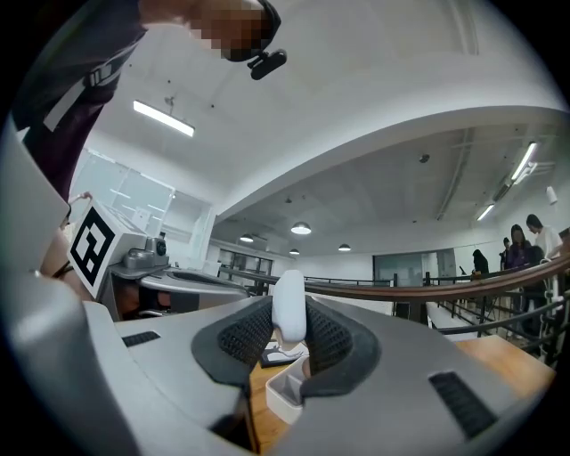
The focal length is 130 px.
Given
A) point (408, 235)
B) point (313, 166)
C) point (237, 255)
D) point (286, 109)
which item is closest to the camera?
point (313, 166)

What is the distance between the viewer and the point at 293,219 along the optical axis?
6374 mm

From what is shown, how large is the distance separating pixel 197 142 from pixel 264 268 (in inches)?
255.36

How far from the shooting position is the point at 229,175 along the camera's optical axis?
3945 mm

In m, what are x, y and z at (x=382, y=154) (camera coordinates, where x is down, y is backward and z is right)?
(-1.763, -2.630, 2.347)

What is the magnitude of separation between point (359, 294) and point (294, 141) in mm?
2152

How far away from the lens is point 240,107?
224.7cm

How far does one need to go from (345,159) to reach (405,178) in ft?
11.143

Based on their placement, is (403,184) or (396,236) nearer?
(403,184)

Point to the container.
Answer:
(287, 392)

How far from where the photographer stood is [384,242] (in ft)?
18.016

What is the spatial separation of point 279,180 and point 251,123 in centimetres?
201.0

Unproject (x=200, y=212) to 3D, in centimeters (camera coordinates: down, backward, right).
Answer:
(-42.6, -356.1, -249.8)

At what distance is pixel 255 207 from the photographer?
5601 mm

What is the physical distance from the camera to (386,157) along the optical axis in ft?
8.746

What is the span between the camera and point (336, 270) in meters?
6.754

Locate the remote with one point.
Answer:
(289, 307)

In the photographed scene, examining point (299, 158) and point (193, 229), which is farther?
point (193, 229)

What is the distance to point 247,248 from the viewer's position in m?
6.833
